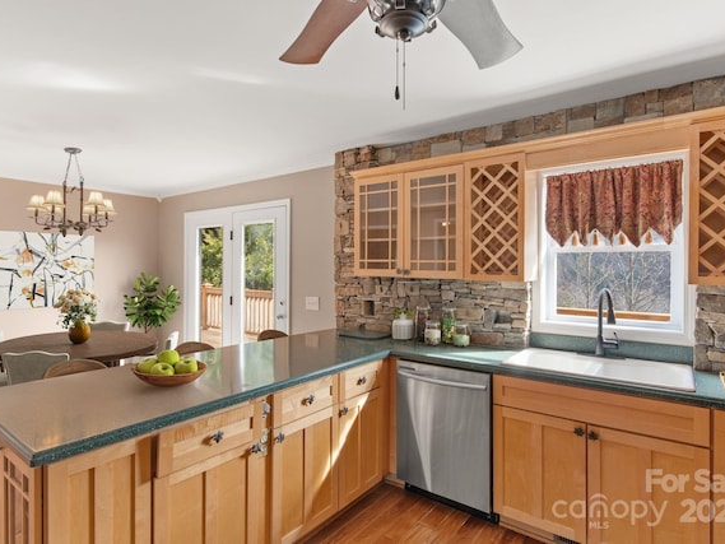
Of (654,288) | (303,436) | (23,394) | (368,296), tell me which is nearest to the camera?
(23,394)

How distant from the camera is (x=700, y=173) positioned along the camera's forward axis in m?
2.06

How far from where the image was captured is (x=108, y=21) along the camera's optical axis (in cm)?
184

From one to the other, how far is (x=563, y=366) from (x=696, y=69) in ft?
5.59

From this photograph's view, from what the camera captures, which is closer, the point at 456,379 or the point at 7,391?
the point at 7,391

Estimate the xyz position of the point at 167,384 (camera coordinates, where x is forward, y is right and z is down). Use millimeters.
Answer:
(1809, -820, 472)

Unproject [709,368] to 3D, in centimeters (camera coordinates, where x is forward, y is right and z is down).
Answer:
(223, 184, 51)

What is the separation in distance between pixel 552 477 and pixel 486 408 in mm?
452

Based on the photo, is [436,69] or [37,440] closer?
[37,440]

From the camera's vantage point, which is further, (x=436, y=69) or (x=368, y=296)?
(x=368, y=296)

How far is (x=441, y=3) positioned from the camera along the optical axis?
3.63ft

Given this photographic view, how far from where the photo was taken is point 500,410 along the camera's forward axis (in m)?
2.33

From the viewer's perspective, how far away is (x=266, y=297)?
15.0 ft

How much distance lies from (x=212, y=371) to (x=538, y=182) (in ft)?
7.55

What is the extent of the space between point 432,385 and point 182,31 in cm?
222

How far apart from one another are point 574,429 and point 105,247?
5.47 metres

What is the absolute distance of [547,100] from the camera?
8.53 ft

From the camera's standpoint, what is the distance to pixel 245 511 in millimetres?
1866

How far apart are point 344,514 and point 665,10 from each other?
292cm

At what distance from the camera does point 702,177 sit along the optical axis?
2066 mm

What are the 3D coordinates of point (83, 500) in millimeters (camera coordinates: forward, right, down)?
(1371, -887, 725)

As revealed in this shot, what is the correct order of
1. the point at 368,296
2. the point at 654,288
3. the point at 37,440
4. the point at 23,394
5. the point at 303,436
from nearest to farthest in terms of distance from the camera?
the point at 37,440 < the point at 23,394 < the point at 303,436 < the point at 654,288 < the point at 368,296

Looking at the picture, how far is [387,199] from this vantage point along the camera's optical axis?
10.6 ft
